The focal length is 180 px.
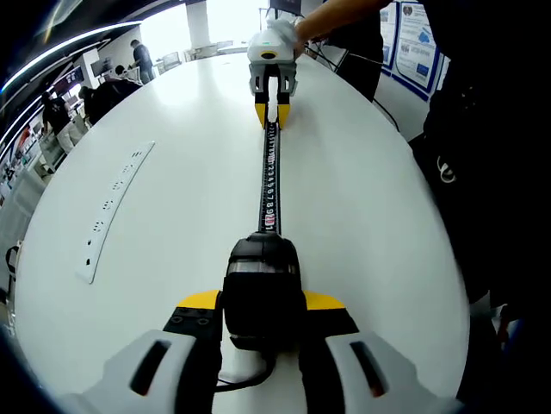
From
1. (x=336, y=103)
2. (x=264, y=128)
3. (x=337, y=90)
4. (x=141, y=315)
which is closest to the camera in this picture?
(x=141, y=315)

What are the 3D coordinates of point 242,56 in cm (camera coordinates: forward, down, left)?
(104.1, -119.5, 21.3)

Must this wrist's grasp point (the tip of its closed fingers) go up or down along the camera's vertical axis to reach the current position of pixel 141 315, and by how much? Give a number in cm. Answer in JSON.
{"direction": "down", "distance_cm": 5.5}

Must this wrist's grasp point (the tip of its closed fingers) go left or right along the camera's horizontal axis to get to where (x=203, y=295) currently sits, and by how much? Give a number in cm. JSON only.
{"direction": "left", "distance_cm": 4.3}

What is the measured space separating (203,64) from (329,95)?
106.3 cm

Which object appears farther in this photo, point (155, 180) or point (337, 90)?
point (337, 90)

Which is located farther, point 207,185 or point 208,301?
point 207,185

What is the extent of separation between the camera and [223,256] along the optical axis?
178mm

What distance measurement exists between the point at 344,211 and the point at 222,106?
37.5 centimetres

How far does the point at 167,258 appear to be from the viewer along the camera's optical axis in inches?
6.81

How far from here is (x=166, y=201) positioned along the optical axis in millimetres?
218

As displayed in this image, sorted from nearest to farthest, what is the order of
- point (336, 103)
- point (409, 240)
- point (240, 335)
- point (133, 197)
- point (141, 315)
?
point (240, 335) < point (141, 315) < point (409, 240) < point (133, 197) < point (336, 103)

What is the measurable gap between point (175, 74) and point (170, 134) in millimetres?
948

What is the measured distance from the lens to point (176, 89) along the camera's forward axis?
551 mm

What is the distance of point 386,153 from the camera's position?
287 mm

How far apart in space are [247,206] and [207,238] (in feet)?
0.195

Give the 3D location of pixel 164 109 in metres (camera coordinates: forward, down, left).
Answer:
(0.417, -0.298, 0.313)

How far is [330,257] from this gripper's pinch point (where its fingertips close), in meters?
0.086

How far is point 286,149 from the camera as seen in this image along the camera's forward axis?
10.89 inches

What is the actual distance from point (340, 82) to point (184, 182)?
2.372 ft

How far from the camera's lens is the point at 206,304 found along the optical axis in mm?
85

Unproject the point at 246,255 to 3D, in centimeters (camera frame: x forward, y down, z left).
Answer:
(9.5, 2.5, 1.2)

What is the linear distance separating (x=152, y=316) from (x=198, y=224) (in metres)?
0.120

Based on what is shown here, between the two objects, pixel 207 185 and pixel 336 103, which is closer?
pixel 207 185

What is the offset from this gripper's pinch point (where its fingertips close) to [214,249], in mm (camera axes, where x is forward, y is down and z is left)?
(66, -16, 61)

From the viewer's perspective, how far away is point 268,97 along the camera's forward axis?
11.30 inches

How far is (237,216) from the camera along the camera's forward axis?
20.6 cm
